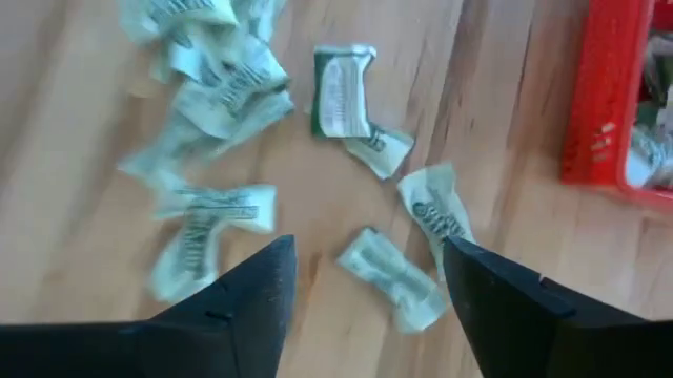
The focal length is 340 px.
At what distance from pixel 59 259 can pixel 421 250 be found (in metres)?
0.195

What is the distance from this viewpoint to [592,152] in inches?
6.58

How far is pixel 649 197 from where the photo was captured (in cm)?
15.3

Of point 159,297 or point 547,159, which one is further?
point 547,159

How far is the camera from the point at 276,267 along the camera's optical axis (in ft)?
0.270

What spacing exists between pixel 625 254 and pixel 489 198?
86 millimetres

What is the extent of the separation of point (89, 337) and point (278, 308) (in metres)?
0.053

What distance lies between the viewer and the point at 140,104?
0.627ft

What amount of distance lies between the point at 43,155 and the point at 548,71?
0.296 m

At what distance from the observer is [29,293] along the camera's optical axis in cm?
17.6

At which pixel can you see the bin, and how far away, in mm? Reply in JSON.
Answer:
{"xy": [609, 95], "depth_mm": 162}

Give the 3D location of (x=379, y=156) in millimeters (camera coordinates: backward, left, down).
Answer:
(-188, -20, -19)

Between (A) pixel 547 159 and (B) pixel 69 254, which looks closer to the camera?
(B) pixel 69 254

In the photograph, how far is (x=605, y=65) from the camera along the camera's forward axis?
17.2cm

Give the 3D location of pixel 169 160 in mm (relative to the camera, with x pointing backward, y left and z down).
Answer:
(-177, 90, -16)

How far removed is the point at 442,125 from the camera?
0.199 meters

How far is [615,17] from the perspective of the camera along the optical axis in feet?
0.561
